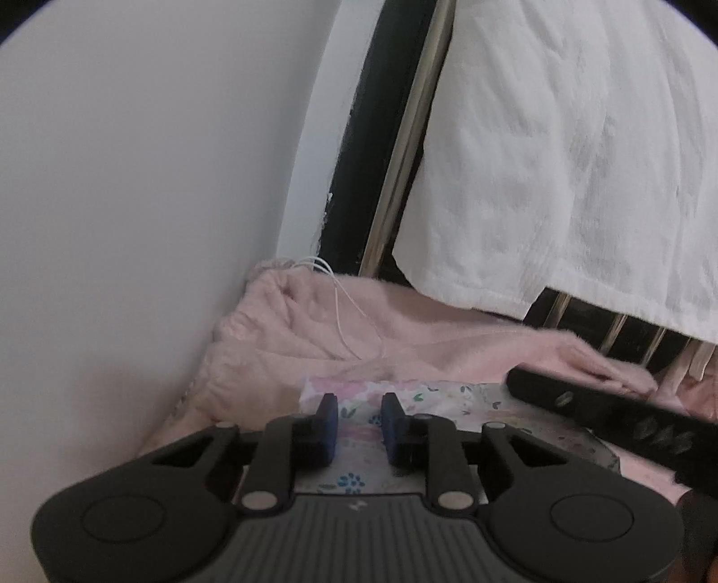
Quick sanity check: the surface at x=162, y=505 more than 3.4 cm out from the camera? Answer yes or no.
Yes

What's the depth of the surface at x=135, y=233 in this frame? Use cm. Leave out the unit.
12.9

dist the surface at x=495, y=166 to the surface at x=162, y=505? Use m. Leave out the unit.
0.301

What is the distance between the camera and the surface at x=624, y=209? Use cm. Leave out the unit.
27.2

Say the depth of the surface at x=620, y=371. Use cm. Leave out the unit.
35.9

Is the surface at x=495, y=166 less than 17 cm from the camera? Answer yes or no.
No

